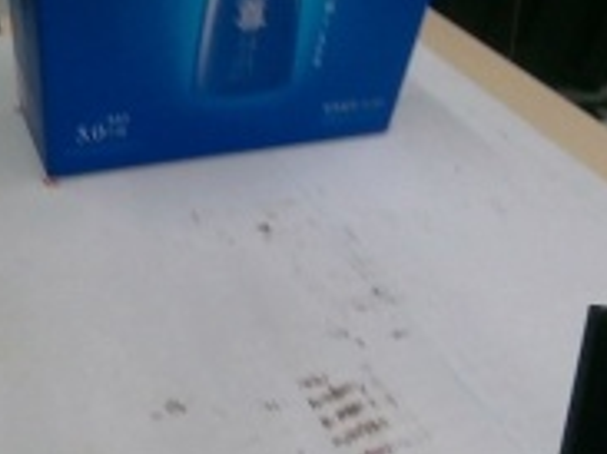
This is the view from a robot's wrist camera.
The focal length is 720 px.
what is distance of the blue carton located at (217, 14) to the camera approximately 420 millimetres
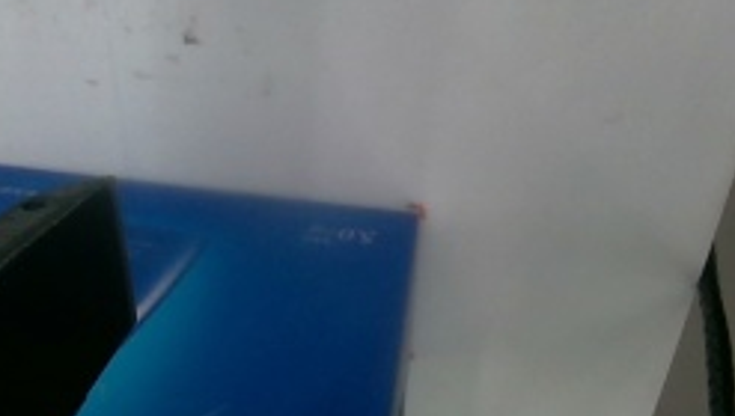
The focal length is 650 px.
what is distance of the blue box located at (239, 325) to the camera approximately 242 millimetres
